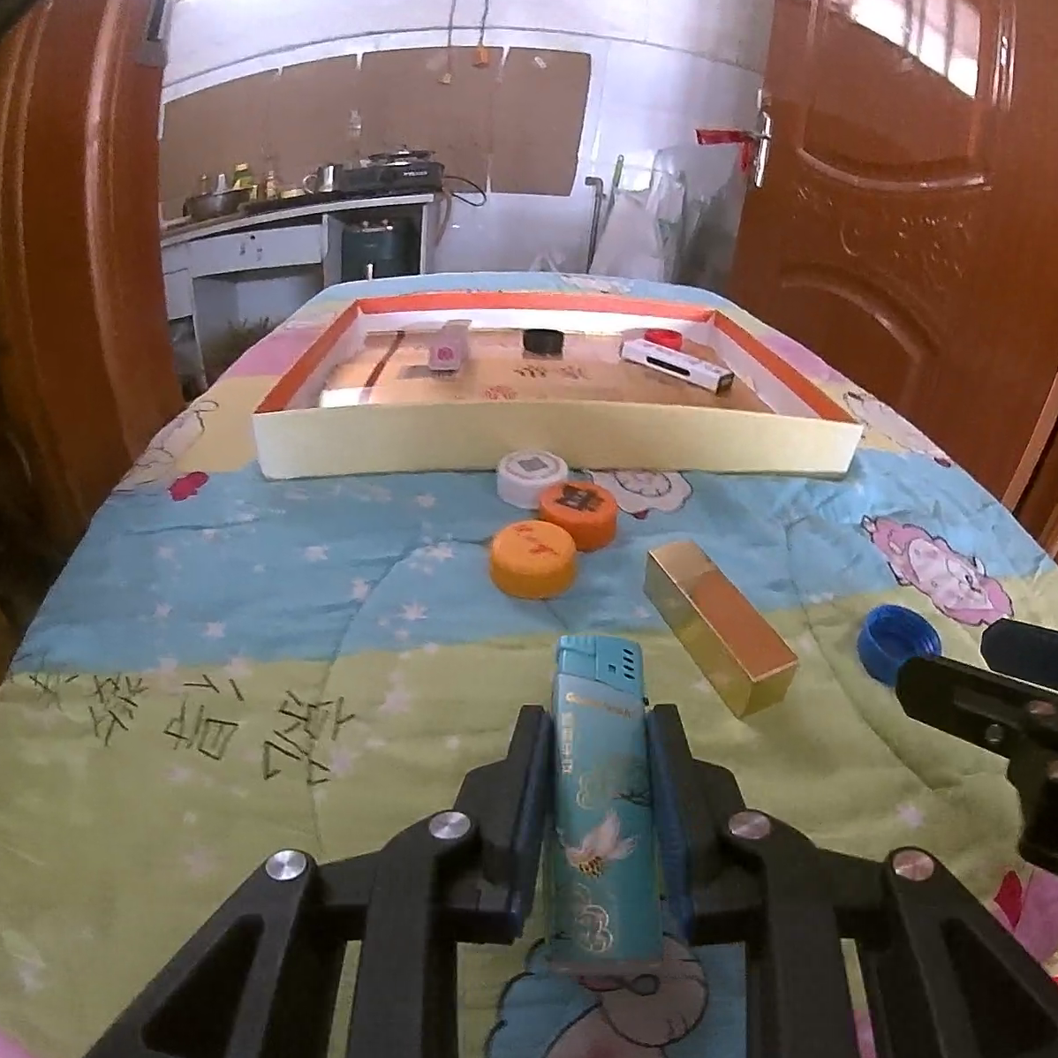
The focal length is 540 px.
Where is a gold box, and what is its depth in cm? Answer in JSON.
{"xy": [751, 667], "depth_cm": 14.4}
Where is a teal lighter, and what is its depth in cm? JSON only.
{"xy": [604, 903], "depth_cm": 9.3}
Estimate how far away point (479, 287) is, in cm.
55.4
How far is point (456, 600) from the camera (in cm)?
17.4
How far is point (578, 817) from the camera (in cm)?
10.4
